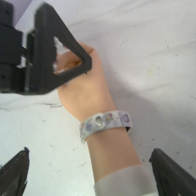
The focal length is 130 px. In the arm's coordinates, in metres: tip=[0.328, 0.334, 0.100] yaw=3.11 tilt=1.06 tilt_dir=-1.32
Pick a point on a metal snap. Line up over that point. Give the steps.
Metal snap: at (98, 120)
Where the gripper would land: (119, 160)
Error right in the image ≈ -0.006 m
Error up in the image ≈ 0.034 m
Image right, in the arm's axes = (cos(yaw), sin(yaw)) = (cos(3.11), sin(3.11)) = (-1.000, 0.032)
Image up, in the arm's axes = (-sin(yaw), cos(yaw)) = (-0.032, -1.000)
Move = error right · image right + error up · image up = -0.006 · (-1.000, 0.032) + 0.034 · (-0.032, -1.000) = (0.005, -0.034) m
New position = tip + move = (0.328, 0.334) + (0.005, -0.034) = (0.333, 0.300) m
Length of the move = √(0.005² + (-0.034)²) = 0.034 m
Lined up before moving (within 0.02 m)? 0.034 ≥ 0.02, so no
